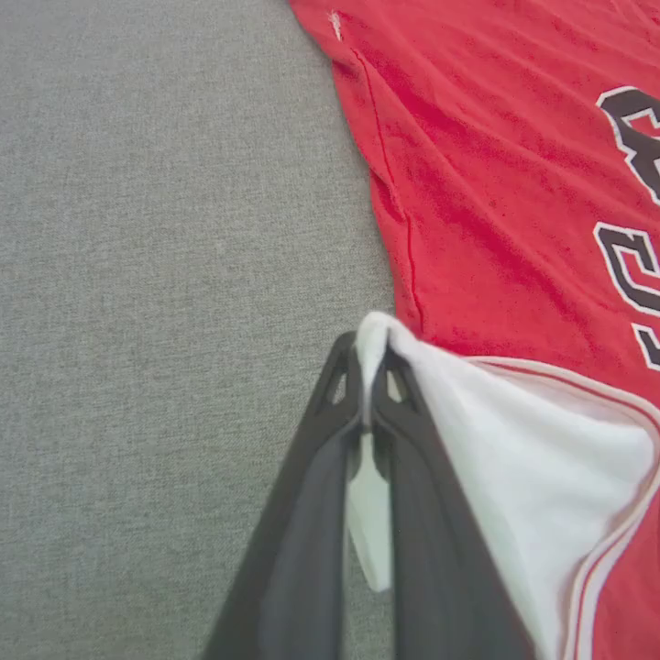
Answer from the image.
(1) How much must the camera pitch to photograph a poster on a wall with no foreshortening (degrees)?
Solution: About 70 degrees
